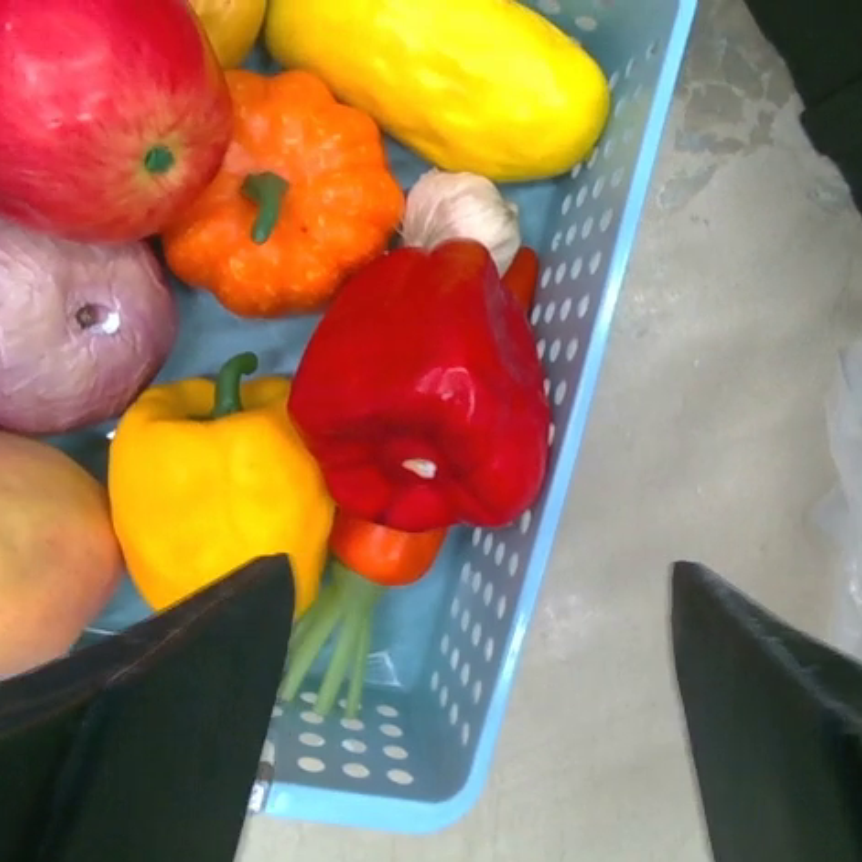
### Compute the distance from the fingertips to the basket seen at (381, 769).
The distance from the fingertips to the basket seen at (381, 769) is 0.147 meters.

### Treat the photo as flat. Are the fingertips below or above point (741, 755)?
In the photo, the fingertips are above point (741, 755).

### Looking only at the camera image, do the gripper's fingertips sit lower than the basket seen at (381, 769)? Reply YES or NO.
NO.

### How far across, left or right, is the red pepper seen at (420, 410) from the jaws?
The arm's lateral step to align the jaws with the red pepper seen at (420, 410) is 0.019 meters to the left.

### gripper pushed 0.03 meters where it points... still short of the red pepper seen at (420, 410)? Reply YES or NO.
YES

